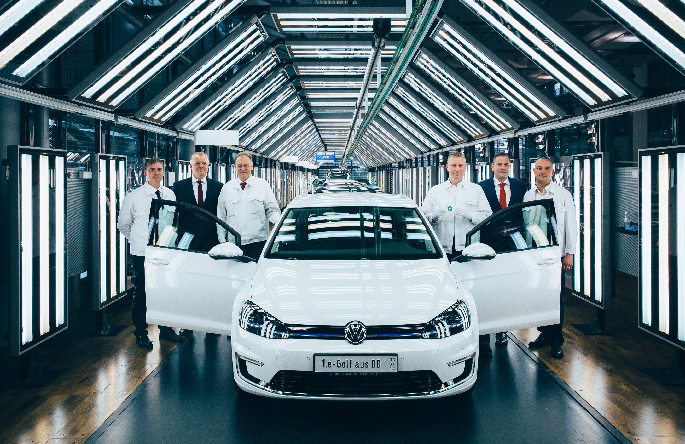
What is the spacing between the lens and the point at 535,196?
4227 mm

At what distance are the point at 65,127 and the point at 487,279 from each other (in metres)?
4.14

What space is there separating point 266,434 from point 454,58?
10.2 metres

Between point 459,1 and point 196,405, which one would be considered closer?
point 196,405

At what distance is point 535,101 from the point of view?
6.25 meters

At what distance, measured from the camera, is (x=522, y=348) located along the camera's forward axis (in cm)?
408

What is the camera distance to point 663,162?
3486 mm

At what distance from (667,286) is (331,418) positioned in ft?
8.96

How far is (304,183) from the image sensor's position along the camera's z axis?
36938 millimetres

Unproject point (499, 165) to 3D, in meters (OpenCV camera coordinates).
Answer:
(1.49, -0.54, 4.39)

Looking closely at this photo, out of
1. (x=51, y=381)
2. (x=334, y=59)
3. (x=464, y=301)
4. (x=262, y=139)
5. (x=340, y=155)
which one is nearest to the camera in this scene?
(x=464, y=301)

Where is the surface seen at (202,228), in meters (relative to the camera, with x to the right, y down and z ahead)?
(-1.19, 0.05, 3.92)

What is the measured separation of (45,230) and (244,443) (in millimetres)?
2432

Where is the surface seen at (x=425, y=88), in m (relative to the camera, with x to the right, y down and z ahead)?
(1.69, -2.72, 9.45)

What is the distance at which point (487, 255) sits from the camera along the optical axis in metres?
3.05

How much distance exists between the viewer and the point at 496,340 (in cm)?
420

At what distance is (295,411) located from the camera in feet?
9.45

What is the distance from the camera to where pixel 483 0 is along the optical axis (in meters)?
4.93

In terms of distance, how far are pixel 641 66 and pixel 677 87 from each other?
853cm

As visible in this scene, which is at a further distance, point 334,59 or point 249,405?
point 334,59

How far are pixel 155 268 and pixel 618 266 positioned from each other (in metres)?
5.21

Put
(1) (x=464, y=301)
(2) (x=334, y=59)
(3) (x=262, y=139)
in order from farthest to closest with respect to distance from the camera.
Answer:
(3) (x=262, y=139) → (2) (x=334, y=59) → (1) (x=464, y=301)

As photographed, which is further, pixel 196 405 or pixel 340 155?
pixel 340 155
